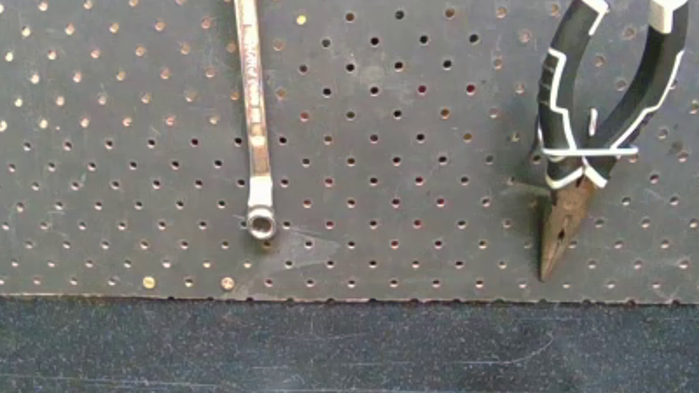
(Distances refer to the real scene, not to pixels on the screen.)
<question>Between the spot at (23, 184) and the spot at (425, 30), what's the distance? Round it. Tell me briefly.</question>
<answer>Roughly 26 cm.</answer>
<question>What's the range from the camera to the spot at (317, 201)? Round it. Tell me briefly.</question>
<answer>Looks like 34 cm.</answer>
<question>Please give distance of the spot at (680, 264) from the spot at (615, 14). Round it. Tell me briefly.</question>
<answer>Estimated: 15 cm.</answer>
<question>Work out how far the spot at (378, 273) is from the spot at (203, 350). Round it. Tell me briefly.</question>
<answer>Around 12 cm, point to point.</answer>
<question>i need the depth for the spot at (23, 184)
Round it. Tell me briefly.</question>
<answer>Estimated at 34 cm.</answer>
